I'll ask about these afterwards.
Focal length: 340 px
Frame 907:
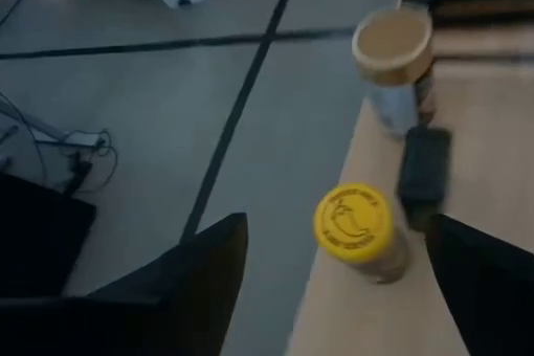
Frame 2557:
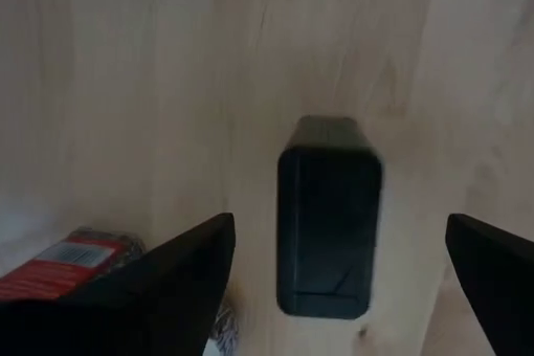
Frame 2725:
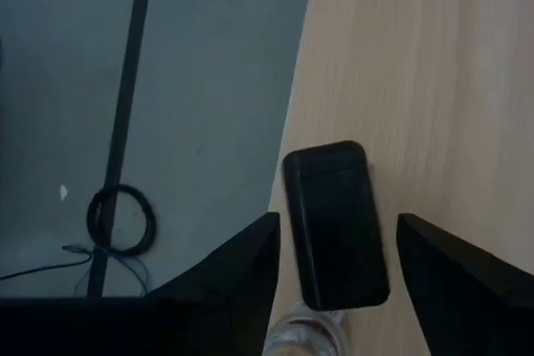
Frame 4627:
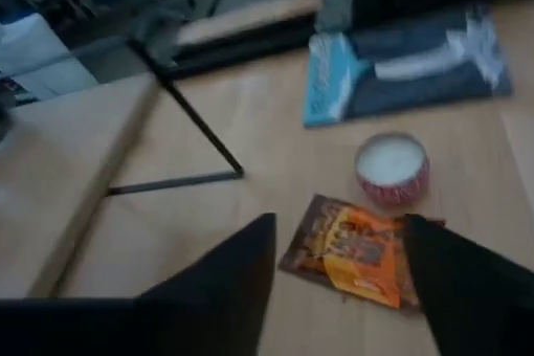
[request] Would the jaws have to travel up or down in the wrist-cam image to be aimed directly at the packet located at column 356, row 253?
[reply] down
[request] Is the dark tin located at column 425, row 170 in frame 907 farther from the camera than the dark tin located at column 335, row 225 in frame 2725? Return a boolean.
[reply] true
